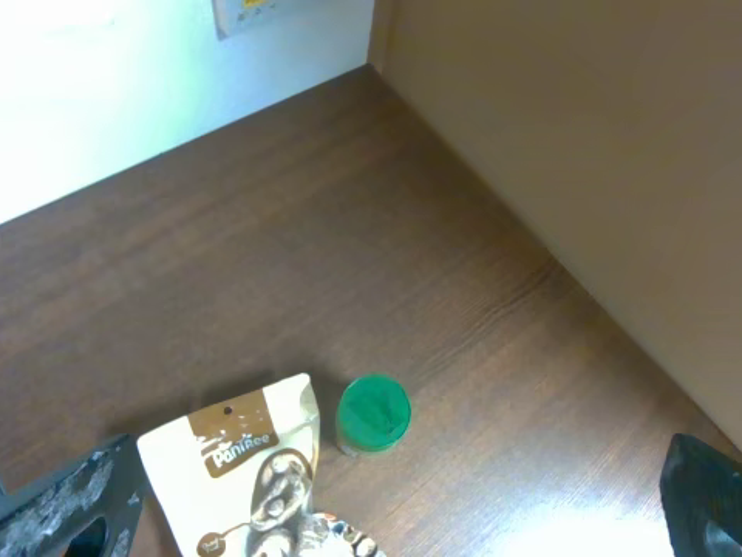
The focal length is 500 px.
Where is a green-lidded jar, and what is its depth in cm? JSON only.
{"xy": [374, 404], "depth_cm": 45.2}
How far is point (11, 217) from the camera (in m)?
0.546
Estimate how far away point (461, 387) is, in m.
0.563
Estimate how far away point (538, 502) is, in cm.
52.3
